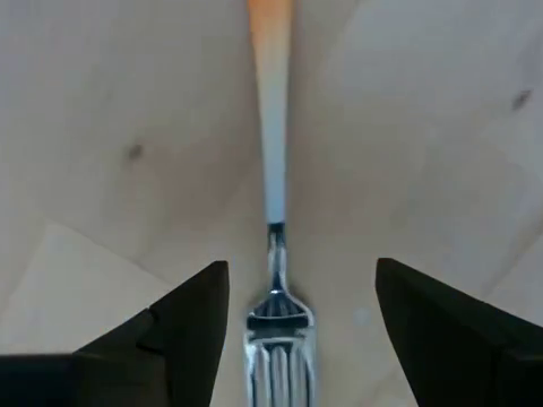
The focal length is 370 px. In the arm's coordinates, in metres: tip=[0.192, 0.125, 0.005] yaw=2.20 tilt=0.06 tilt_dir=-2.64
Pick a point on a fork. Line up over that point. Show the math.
Fork: at (276, 271)
Spot straight below the gripper: (295, 253)
Error right in the picture ≈ -0.006 m
Error up in the picture ≈ -0.007 m
Picture right, in the arm's axes = (cos(yaw), sin(yaw)) = (cos(2.20), sin(2.20)) = (-0.589, 0.808)
Picture up, in the arm's axes = (-sin(yaw), cos(yaw)) = (-0.808, -0.589)
Move = error right × picture right + error up × picture up = -0.006 × (-0.589, 0.808) + (-0.007) × (-0.808, -0.589) = (0.009, -0.001) m
Goal = tip + move = (0.192, 0.125) + (0.009, -0.001) = (0.201, 0.124) m
Length of the move = √(0.009² + (-0.001)²) = 0.009 m
Lined up already (within 0.02 m)? 0.009 < 0.02, so yes
